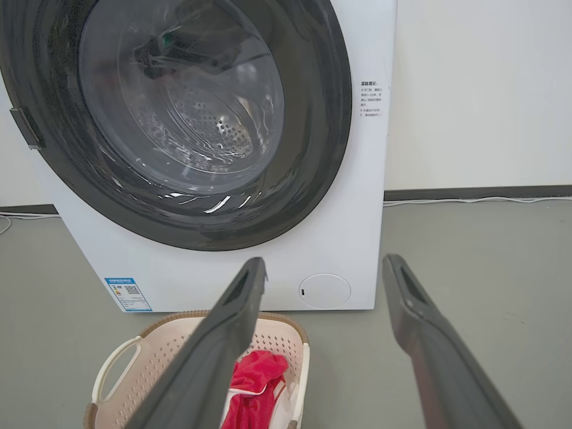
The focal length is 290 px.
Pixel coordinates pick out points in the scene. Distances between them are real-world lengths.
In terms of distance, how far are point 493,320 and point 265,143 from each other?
585 millimetres

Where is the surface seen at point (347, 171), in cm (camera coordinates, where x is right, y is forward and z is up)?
(9.9, 46.3, 6.8)

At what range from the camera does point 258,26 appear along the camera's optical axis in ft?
1.221

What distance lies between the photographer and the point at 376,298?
2.174 ft

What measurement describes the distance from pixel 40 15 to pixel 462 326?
2.798ft

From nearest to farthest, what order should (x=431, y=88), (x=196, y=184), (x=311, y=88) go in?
(x=311, y=88) → (x=196, y=184) → (x=431, y=88)

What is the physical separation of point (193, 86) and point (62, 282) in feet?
2.557

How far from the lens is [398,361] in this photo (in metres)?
0.538

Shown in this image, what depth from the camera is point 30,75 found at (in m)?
0.430

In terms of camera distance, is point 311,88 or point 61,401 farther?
point 61,401

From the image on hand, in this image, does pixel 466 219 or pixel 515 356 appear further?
pixel 466 219

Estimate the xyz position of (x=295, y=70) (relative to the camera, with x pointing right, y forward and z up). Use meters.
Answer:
(0.013, 0.390, 0.189)

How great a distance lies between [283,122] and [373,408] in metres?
0.491

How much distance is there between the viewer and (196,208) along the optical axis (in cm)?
53.3

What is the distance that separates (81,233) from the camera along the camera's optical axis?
60.7cm

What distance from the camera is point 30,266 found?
1008mm

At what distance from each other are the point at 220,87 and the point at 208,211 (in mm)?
204

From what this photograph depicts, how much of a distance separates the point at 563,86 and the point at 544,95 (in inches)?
2.01

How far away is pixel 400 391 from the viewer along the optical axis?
494mm

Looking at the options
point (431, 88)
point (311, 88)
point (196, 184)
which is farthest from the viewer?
point (431, 88)

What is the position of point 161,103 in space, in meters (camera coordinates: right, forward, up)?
(-0.195, 0.486, 0.173)

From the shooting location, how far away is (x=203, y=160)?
52.2 centimetres

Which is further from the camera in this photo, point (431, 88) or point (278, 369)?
point (431, 88)
